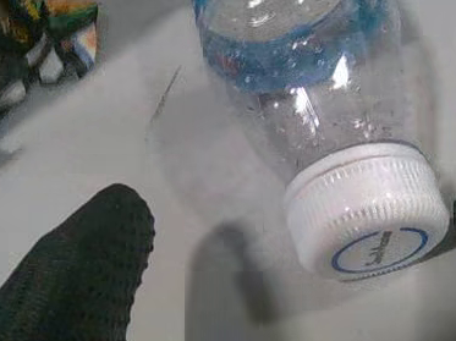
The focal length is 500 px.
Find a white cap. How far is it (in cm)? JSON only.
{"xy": [367, 215], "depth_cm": 8.6}
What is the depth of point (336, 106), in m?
0.10
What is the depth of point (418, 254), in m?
0.10
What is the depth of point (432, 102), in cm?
12.9
